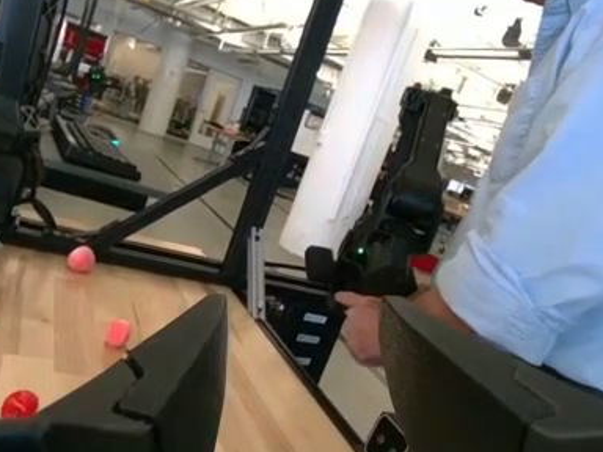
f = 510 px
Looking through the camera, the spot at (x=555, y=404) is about 6.4 centimetres away.
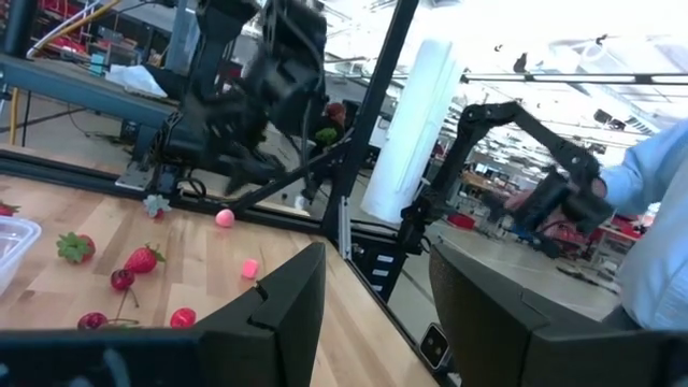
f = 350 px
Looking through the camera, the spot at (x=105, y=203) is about 59.1 centimetres away.
